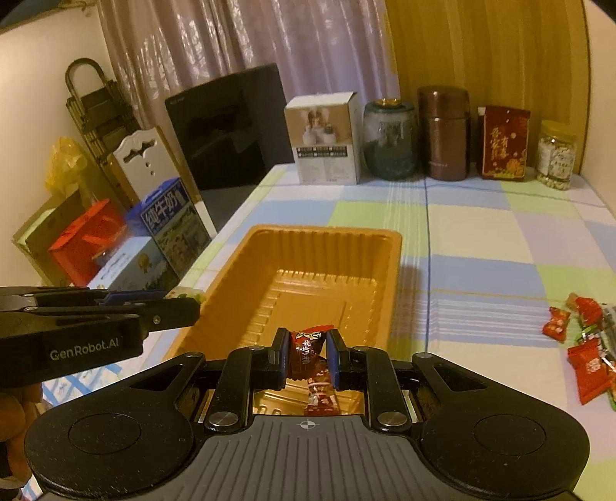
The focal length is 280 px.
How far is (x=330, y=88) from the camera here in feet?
4.308

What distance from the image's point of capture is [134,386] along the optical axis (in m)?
0.064

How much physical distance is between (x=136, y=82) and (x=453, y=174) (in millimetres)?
2122

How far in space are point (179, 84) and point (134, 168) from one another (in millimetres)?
740

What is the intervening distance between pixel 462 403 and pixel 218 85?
2.923 ft

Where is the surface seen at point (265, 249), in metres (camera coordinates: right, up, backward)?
(-0.060, 0.024, -0.412)

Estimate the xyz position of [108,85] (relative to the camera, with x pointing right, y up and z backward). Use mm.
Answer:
(-1494, 1357, -1447)

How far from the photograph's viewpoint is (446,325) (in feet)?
0.998

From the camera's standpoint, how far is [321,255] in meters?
0.395

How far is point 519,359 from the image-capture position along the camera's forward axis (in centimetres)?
24.1

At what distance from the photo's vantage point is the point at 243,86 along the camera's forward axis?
68.1 cm

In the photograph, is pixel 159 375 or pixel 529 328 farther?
pixel 529 328

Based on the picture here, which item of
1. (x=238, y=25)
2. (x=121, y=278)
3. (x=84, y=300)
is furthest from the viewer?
(x=238, y=25)

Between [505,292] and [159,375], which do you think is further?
[505,292]

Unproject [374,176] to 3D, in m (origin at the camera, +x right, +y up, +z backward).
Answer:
(0.149, 0.200, -0.608)

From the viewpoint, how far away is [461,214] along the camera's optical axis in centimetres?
45.1

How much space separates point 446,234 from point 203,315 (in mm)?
374

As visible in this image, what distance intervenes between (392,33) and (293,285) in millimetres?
558

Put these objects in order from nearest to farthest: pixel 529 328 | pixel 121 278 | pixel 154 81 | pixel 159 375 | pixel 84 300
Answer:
pixel 159 375 < pixel 84 300 < pixel 529 328 < pixel 121 278 < pixel 154 81

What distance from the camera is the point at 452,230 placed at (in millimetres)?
426

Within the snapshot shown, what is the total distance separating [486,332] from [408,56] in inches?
21.98

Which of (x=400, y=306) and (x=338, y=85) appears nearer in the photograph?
(x=400, y=306)

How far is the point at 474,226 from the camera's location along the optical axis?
42.1cm
